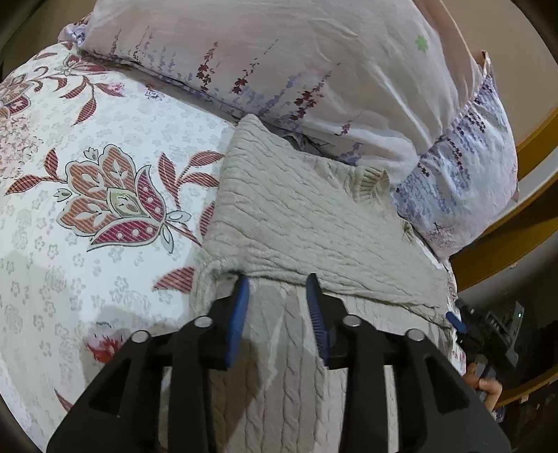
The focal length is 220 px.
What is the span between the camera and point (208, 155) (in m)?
0.166

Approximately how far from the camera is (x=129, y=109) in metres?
0.133

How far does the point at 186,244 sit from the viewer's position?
0.394 ft

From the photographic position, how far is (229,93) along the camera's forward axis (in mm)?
181

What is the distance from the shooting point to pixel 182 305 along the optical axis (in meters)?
0.102

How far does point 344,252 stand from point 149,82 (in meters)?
0.263

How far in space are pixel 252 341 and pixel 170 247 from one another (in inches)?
2.81

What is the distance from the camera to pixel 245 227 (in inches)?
5.21

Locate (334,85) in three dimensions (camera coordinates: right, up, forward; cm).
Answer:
(5.3, 13.5, 17.1)

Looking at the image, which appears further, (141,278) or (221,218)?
(221,218)

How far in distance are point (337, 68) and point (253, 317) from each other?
213 mm

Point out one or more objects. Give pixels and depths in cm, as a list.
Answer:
- pillow (279,61): 15.0 cm
- flowered bedsheet (103,139): 10.9 cm

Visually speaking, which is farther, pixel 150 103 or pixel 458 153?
pixel 458 153

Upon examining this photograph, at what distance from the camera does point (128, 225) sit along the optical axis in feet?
0.334

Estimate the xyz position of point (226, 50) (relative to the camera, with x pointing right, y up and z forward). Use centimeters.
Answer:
(-4.5, 15.2, 13.7)

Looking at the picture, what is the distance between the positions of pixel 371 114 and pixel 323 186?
10.2 cm

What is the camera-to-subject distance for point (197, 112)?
0.182 m

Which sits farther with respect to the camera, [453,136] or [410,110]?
[453,136]
